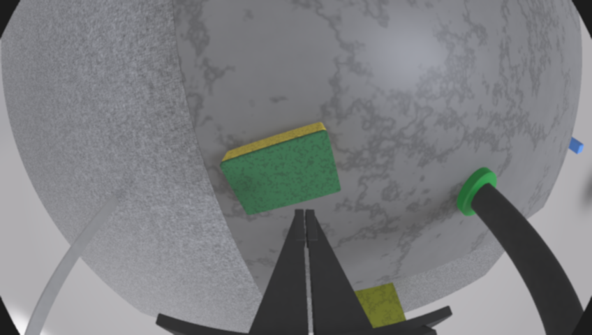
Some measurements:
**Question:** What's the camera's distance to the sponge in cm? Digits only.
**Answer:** 17.8

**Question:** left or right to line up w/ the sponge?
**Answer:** left

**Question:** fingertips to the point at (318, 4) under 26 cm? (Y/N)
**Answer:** Y

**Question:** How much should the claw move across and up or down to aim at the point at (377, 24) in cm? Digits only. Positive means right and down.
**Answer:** 7.0, -13.2

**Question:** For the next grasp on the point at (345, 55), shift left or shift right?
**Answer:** right

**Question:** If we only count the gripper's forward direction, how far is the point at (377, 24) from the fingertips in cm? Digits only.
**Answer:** 9.3

